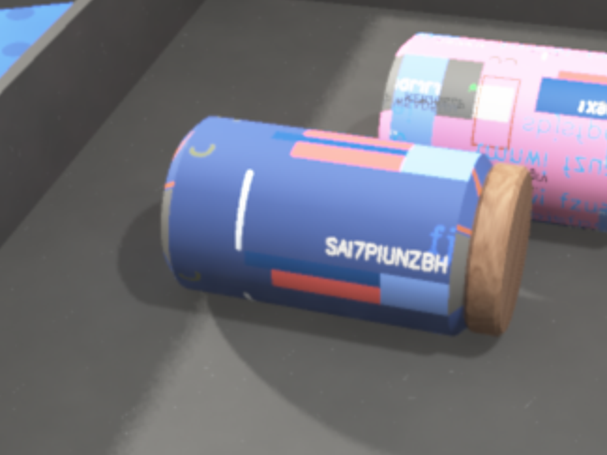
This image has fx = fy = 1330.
depth to the point at (182, 431)	0.54 m
depth to the jar @ (547, 122)	0.59 m
depth to the point at (66, 62)	0.68 m
depth to the point at (222, 180)	0.56 m
depth to the point at (476, 332)	0.56 m
